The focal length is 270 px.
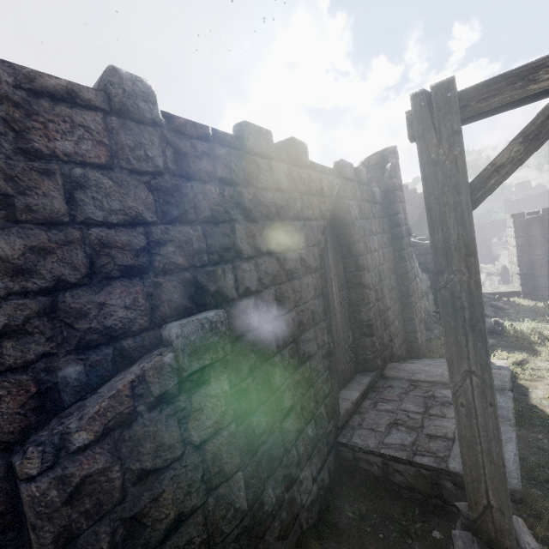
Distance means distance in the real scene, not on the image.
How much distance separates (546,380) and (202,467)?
26.9ft

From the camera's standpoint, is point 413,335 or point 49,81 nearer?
point 49,81

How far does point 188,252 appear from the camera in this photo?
246 cm

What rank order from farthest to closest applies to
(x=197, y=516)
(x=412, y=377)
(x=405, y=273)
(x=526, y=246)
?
1. (x=526, y=246)
2. (x=405, y=273)
3. (x=412, y=377)
4. (x=197, y=516)

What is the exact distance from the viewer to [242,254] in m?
3.10

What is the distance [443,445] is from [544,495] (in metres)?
1.31

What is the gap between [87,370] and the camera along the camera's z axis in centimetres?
182

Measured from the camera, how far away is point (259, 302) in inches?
129

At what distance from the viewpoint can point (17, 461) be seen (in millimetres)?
1377

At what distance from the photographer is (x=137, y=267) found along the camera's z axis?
2111 mm

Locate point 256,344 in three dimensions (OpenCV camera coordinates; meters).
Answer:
(-0.20, 0.80, 3.15)

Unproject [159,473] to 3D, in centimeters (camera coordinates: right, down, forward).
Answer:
(-78, 136, 187)

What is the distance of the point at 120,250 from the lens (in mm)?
2029

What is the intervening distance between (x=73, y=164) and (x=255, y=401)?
269cm

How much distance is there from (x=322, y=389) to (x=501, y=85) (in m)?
4.10

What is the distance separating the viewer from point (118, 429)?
169 cm

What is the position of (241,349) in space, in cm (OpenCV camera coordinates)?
(-35, 80, 292)

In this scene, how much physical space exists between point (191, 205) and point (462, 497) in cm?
501

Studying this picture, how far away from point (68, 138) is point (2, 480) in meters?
2.05

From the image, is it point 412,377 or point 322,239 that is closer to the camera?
point 322,239

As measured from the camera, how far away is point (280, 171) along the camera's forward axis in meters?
3.78

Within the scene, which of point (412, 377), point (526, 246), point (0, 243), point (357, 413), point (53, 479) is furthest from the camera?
point (526, 246)

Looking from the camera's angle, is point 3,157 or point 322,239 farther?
point 322,239
